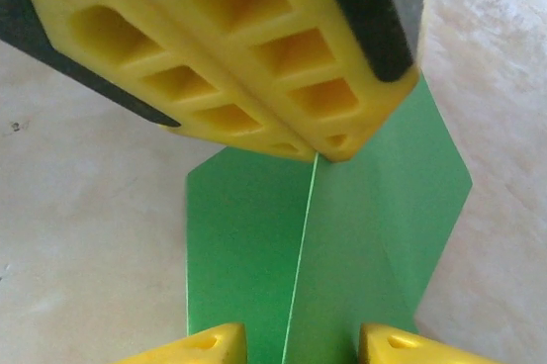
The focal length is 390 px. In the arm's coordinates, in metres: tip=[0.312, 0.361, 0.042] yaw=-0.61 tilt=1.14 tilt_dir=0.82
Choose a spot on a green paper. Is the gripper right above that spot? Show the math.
Green paper: pixel (346, 284)
Where the gripper would land: (304, 344)
Error right in the picture ≈ 0.008 m
Error up in the picture ≈ 0.013 m
Picture right, in the arm's axes = (cos(yaw), sin(yaw)) = (cos(-0.61), sin(-0.61)) = (0.820, -0.573)
Picture up, in the arm's axes = (-sin(yaw), cos(yaw)) = (0.573, 0.820)
Move = error right × picture right + error up × picture up = 0.008 × (0.820, -0.573) + 0.013 × (0.573, 0.820) = (0.014, 0.006) m
New position = tip + move = (0.312, 0.361) + (0.014, 0.006) = (0.326, 0.367) m
Distance to move = √(0.014² + 0.006²) = 0.015 m
Lined up (within 0.02 m)? 0.015 < 0.02, so yes
